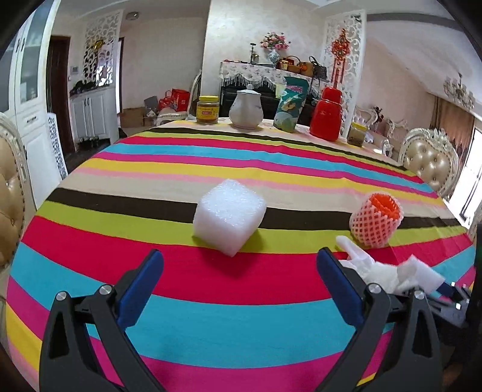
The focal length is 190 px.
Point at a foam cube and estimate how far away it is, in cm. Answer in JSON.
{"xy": [229, 216], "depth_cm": 18.6}
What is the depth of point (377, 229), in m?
0.212
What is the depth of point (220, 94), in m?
2.172
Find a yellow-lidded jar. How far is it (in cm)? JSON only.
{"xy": [207, 109], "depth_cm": 64.4}
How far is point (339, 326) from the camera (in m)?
0.137
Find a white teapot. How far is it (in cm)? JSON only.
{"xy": [245, 107], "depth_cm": 59.4}
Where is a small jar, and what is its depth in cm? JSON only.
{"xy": [357, 134], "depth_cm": 71.6}
